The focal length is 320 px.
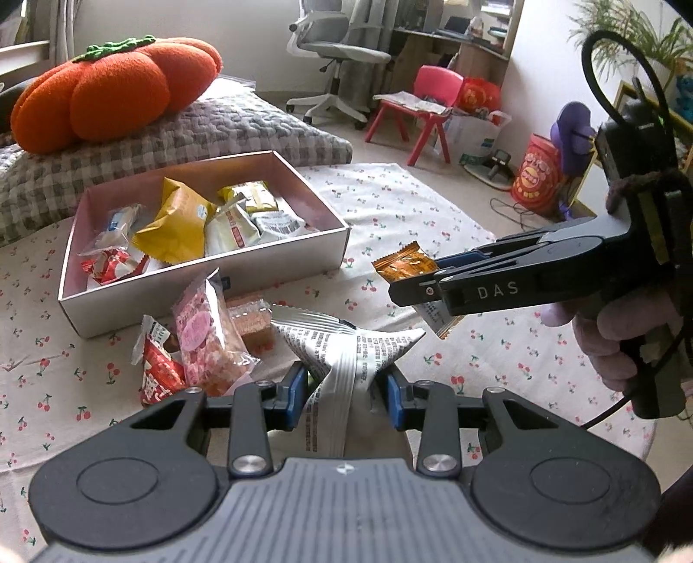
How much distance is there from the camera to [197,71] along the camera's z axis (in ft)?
1.119

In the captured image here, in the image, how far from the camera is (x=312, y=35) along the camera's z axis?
4.612 ft

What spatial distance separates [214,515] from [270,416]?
5.0 cm

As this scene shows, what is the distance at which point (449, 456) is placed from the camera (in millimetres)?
63

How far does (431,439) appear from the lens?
70 mm

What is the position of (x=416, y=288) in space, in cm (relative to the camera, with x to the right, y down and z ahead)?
(4.6, -0.4, 20.0)

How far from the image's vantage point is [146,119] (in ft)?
1.033

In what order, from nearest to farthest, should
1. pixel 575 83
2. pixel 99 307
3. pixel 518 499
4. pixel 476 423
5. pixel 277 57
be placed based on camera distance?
pixel 518 499 < pixel 476 423 < pixel 99 307 < pixel 575 83 < pixel 277 57

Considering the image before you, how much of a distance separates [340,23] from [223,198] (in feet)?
6.475

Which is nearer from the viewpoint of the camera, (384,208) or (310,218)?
(310,218)

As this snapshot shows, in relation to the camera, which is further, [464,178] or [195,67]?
[464,178]

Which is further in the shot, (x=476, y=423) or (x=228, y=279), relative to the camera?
(x=228, y=279)

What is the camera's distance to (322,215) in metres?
0.312

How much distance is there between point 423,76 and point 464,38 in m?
0.356

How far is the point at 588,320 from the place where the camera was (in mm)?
143

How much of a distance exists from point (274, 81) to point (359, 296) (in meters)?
2.296

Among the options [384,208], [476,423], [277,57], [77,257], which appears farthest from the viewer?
[277,57]

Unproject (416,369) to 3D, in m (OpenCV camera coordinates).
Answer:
(0.057, 0.058, 0.242)

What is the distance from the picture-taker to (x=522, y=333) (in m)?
0.290

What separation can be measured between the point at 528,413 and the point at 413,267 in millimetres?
163

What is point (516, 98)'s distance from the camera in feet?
4.508

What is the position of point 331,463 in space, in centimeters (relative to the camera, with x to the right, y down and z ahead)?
(-0.2, 3.6, 6.3)

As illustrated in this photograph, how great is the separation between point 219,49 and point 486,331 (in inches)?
90.19
